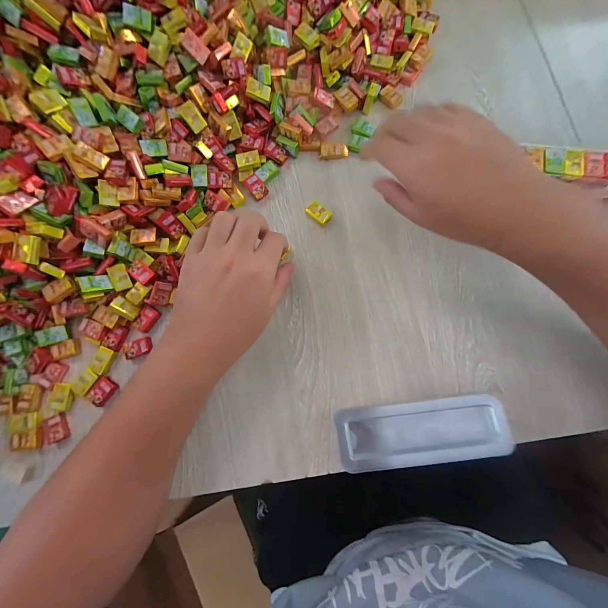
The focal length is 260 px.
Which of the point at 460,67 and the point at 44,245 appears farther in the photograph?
the point at 460,67

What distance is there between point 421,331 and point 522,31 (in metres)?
0.404

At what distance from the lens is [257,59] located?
0.303 m

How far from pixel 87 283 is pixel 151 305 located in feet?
0.195

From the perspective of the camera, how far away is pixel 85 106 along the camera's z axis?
0.269m

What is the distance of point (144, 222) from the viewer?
0.288 metres

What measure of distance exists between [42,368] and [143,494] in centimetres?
17.4

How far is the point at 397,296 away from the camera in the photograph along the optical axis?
0.913 feet

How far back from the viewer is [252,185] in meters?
0.295

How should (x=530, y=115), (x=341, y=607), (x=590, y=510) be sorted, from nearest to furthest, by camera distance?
(x=341, y=607), (x=530, y=115), (x=590, y=510)

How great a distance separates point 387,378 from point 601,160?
293 millimetres

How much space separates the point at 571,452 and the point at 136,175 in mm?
681

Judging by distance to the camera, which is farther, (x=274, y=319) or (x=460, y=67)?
(x=460, y=67)

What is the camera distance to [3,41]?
25.7 centimetres

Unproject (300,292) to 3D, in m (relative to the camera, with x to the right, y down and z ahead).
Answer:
(-0.004, -0.012, 0.285)

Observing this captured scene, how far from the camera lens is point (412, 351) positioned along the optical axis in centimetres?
26.7

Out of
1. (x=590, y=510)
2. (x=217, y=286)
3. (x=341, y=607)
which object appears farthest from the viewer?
(x=590, y=510)

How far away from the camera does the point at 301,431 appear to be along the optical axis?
25.8 cm

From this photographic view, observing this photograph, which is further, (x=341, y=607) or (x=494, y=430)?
(x=341, y=607)

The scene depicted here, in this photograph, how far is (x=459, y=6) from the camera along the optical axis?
34.6 cm

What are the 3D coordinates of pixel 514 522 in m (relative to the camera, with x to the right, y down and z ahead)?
(0.329, 0.341, 0.413)

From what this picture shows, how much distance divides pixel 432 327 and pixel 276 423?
18.4cm

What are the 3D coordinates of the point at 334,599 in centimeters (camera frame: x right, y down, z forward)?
(2.8, 27.2, 24.4)
